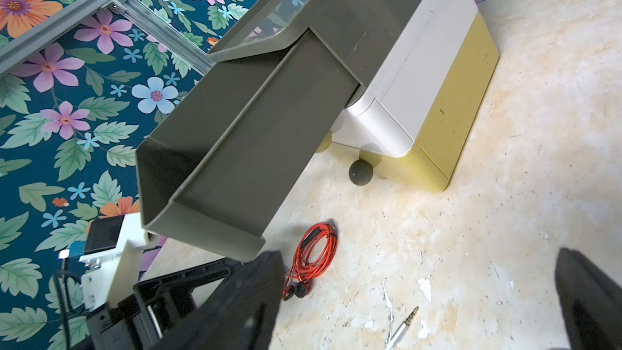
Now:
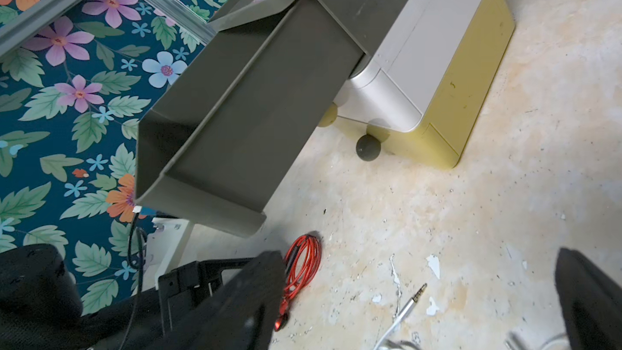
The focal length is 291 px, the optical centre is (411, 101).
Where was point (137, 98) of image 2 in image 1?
[125, 124]
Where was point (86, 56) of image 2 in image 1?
[75, 82]
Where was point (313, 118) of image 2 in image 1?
[312, 145]
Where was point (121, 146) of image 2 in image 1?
[105, 173]
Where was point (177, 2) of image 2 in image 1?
[171, 29]
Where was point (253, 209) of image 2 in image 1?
[254, 234]
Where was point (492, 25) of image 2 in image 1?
[477, 55]
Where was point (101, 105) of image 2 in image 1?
[86, 132]
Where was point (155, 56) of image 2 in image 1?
[145, 82]
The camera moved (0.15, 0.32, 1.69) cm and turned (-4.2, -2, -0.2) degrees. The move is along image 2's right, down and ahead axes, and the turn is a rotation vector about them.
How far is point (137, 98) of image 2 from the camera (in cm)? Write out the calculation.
Match in image 1: (125, 124)
Lens distortion: small
Corrected for the turn = (125, 124) rotated by (4.2, 2, 0.2) degrees = (145, 101)
Shift in x = 145 − 137 = 8 px, too small to triangulate
Depth ≈ 66.5 cm
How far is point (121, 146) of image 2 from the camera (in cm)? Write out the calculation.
Match in image 1: (105, 173)
Lens distortion: small
Corrected for the turn = (105, 173) rotated by (4.2, 2, 0.2) degrees = (130, 148)
Shift in x = 130 − 121 = 9 px, too small to triangulate
Depth ≈ 63.2 cm
